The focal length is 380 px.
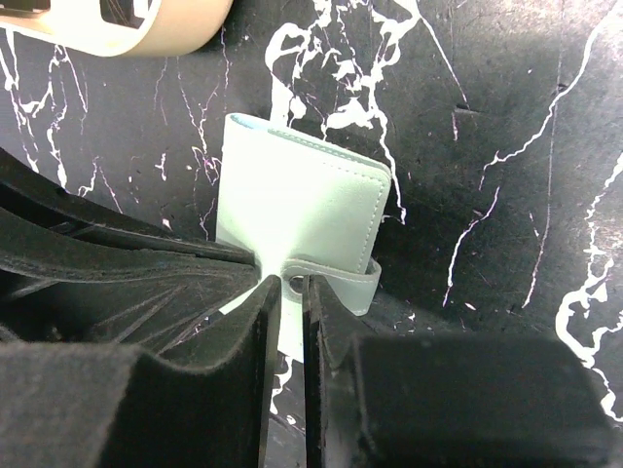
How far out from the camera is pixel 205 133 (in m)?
0.19

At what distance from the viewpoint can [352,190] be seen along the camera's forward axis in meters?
0.14

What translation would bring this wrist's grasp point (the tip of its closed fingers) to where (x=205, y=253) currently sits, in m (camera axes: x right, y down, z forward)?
(-0.036, -0.010, 0.011)

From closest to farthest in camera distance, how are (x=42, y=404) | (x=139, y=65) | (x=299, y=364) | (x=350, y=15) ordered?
1. (x=42, y=404)
2. (x=350, y=15)
3. (x=139, y=65)
4. (x=299, y=364)

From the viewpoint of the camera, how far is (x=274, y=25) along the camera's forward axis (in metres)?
0.15

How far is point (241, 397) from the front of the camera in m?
0.07

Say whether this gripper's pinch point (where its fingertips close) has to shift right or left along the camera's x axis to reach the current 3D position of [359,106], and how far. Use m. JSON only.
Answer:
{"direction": "right", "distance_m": 0.026}

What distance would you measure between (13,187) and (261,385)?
9.5 cm

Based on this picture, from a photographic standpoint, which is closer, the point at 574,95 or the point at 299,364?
the point at 574,95

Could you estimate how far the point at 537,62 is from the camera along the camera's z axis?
0.12 meters

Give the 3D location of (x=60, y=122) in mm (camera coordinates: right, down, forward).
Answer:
(-157, -72, 237)

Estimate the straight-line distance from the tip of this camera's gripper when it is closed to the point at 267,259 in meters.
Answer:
0.03

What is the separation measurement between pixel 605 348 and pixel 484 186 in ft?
0.24

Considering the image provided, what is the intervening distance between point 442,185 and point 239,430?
110 millimetres

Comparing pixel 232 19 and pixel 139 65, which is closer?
pixel 232 19

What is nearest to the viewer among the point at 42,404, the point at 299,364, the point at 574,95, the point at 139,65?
the point at 42,404

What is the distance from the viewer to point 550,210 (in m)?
0.13

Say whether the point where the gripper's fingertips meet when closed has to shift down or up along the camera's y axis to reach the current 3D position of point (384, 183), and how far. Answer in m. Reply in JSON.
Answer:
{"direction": "up", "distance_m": 0.036}

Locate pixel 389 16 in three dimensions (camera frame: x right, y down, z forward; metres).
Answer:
(0.026, -0.075, 0.129)

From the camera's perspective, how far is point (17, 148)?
0.27m

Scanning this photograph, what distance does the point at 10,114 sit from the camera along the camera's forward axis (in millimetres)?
261

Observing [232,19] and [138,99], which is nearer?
[232,19]

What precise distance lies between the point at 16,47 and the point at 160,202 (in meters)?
0.13

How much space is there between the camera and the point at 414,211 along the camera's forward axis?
0.495ft

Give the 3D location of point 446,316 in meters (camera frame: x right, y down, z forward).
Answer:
(0.056, 0.033, 0.161)

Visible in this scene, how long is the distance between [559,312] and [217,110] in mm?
164

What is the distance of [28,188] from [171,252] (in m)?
0.05
